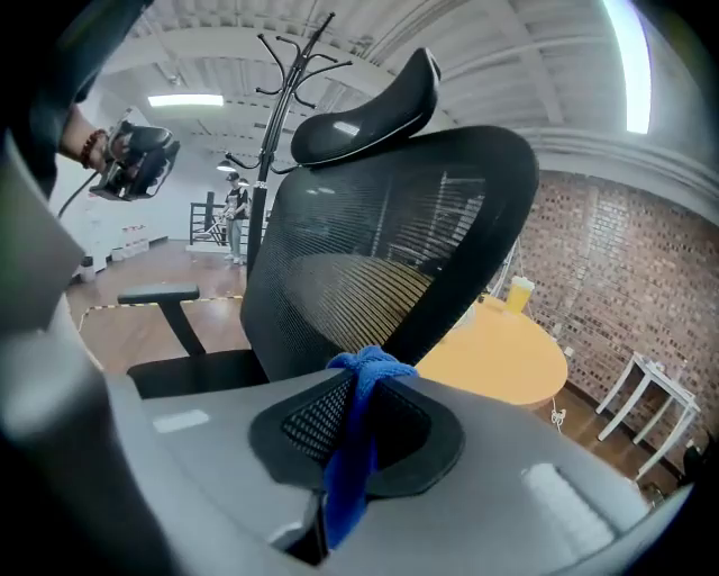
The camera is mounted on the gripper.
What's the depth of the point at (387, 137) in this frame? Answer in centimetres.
17.9 centimetres
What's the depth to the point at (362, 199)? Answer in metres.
0.201 metres
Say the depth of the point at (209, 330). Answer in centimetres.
107.8 centimetres
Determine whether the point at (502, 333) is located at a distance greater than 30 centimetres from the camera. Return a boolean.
true
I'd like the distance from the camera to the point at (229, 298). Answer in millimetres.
1596 millimetres
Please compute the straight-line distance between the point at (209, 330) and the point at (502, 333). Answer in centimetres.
181.3 centimetres
